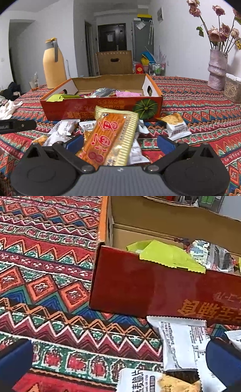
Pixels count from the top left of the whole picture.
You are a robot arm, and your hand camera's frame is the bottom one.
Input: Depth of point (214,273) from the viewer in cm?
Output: 23.4 cm
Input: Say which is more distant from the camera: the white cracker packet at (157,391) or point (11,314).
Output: point (11,314)
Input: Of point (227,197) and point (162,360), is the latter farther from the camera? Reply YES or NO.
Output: NO
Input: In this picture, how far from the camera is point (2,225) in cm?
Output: 36.8 cm
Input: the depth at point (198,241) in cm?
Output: 39.0 cm
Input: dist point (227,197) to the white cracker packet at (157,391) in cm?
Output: 207.6 cm
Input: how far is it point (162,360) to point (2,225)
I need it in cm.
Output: 29.9 cm
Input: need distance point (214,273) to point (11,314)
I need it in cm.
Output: 18.6 cm
